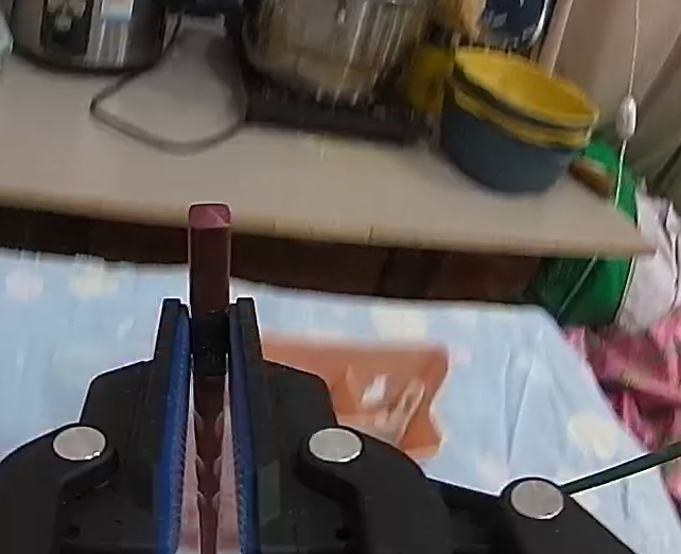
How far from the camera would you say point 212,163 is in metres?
0.75

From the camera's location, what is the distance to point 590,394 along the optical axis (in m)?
0.65

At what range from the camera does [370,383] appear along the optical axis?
0.42 metres

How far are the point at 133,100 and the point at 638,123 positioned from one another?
1.10m

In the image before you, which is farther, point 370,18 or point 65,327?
point 370,18

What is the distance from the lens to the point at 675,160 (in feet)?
4.49

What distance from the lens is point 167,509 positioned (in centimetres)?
7.3

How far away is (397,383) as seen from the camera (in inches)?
16.93

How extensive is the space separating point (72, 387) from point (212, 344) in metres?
0.39

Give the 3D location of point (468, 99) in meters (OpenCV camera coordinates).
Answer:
(0.182, -0.237, 0.869)

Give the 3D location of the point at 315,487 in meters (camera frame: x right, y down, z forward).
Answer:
(-0.002, 0.027, 0.080)

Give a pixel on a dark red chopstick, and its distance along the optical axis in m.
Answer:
[208, 255], 0.115 m

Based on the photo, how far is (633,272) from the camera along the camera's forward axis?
1.05m

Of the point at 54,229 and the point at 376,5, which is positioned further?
the point at 376,5

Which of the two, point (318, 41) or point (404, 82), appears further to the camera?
point (404, 82)

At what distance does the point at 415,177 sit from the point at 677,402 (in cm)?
60.3

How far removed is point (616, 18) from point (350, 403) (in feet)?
3.44

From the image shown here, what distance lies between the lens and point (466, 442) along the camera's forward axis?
0.55 m
